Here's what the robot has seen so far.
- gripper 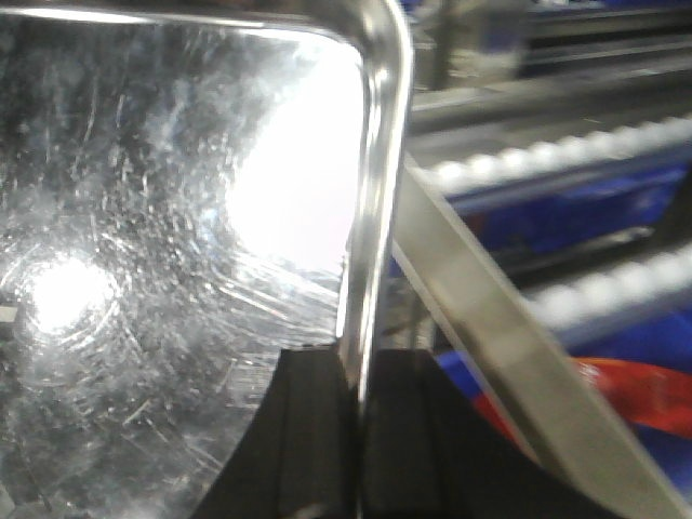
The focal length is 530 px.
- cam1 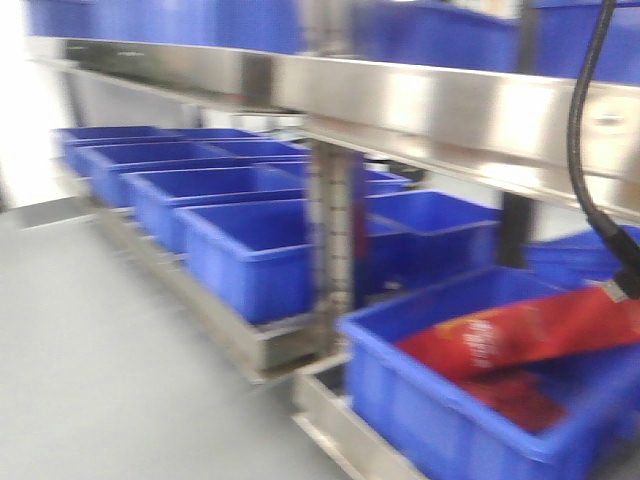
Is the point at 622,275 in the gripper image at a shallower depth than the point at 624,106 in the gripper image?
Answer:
yes
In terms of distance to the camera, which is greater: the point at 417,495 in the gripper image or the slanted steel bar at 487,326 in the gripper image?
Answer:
the slanted steel bar at 487,326 in the gripper image
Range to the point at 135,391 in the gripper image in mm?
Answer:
168mm
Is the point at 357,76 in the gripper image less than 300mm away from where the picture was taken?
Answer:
yes
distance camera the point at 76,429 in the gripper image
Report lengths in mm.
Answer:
168mm
